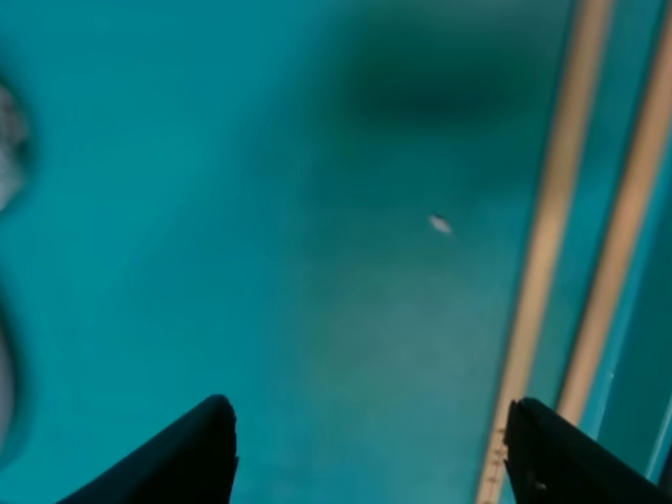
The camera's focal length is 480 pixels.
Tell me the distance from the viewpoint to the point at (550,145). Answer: 12.3 cm
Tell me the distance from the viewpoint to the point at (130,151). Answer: 15.2 cm
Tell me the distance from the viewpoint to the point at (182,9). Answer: 13.3 cm
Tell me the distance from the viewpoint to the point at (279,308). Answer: 16.2 cm
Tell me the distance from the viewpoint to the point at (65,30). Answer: 14.2 cm
